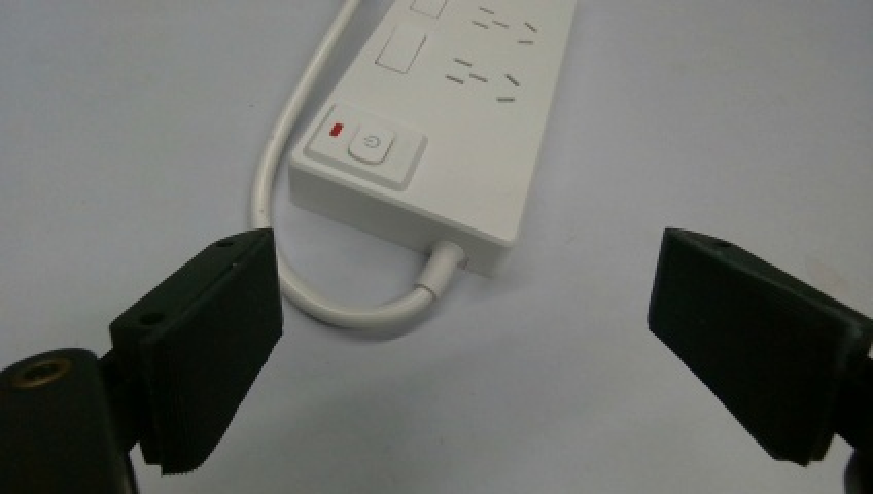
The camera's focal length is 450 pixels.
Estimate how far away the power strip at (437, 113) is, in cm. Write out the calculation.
True span ≈ 8.4 cm
Edges: (336, 87), (539, 140)
Span in pixels = √((539 − 336)² + (140 − 87)²) = 210 px
Depth = focal length × true span / span in pixels = 450 × 8.4 / 210 = 18.0 cm
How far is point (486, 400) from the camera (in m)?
0.153
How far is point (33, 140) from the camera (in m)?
0.167
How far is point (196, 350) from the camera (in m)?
0.069
